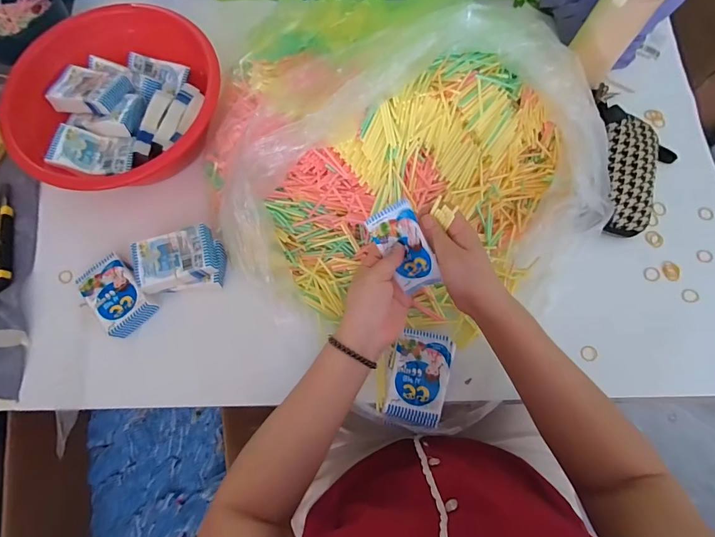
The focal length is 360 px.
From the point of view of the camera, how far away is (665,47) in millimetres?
583

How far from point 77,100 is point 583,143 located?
71.3cm

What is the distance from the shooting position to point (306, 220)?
491 mm

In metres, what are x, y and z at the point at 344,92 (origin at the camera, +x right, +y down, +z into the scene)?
(-0.014, -0.204, 0.408)

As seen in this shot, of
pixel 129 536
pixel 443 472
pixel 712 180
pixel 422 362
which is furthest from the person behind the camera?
pixel 129 536

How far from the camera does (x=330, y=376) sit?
38.2 cm

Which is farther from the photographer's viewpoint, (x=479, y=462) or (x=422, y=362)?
(x=422, y=362)

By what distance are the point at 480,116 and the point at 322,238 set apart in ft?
0.91

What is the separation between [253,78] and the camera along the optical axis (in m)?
0.51

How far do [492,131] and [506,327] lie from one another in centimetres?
28.0

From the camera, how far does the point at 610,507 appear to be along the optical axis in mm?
343

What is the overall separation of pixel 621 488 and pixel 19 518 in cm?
80.5

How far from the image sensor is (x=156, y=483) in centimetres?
70.9

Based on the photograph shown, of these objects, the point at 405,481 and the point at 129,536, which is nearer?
the point at 405,481

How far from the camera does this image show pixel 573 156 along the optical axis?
45.2cm

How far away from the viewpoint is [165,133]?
0.53 m

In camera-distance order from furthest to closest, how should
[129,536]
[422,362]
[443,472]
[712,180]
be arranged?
[129,536] → [712,180] → [422,362] → [443,472]

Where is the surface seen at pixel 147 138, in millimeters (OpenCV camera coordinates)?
(-309, -192, 529)

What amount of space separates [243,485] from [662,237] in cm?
63.7

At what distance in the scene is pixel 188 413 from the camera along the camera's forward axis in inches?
29.18

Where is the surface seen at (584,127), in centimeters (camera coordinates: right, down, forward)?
(28.6, -17.8, 43.9)

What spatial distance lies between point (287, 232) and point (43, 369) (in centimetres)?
39.4

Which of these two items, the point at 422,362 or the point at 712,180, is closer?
the point at 422,362
